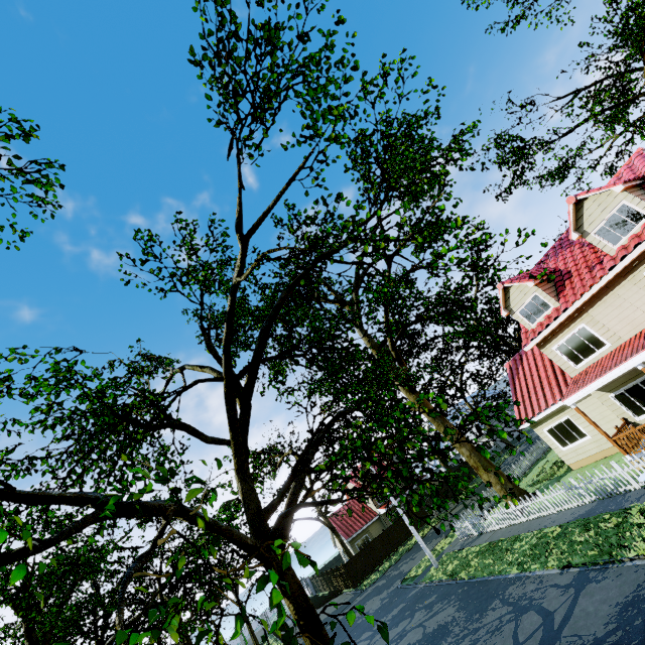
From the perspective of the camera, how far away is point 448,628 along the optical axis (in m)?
12.8

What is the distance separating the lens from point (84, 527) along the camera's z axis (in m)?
2.88

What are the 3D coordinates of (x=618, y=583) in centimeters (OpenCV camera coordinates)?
(806, 710, 879)

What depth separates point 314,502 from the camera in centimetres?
502

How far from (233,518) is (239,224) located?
296 inches

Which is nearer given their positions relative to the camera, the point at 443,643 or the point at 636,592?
the point at 636,592

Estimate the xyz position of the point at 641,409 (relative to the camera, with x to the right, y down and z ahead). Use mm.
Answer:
(13994, 3824, 14148)

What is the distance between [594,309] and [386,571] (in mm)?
28156

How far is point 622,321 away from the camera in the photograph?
13.7 metres

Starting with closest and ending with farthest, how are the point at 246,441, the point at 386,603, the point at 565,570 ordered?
the point at 246,441 < the point at 565,570 < the point at 386,603

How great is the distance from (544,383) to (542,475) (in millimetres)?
7606

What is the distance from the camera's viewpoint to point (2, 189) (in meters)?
12.6

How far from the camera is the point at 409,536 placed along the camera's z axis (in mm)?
35719

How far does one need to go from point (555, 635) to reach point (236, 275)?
1243 centimetres

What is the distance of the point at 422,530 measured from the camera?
33938mm

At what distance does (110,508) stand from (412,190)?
9701 mm

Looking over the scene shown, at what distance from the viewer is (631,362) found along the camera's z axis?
1224 cm

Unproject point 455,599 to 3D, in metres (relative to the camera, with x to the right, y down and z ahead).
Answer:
(6.05, 12.64, 14.73)

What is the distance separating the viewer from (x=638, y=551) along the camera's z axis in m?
9.34

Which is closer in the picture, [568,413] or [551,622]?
[551,622]

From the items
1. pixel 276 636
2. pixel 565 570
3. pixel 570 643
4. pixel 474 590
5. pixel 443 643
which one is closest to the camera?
pixel 570 643

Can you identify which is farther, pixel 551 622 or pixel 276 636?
pixel 276 636

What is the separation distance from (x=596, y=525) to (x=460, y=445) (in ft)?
30.1
